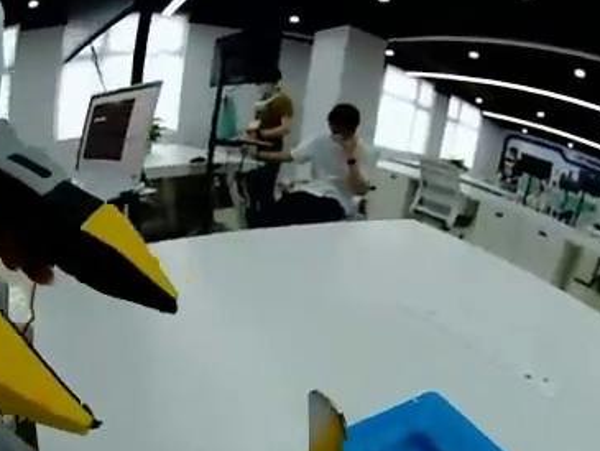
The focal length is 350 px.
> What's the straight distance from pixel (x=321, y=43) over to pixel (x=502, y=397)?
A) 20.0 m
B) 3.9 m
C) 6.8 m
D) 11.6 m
B
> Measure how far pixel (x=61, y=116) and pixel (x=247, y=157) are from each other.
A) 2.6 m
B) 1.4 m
A
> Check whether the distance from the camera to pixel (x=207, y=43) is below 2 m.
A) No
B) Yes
A
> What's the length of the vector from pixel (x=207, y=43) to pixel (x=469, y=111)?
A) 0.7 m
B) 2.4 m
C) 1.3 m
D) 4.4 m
D
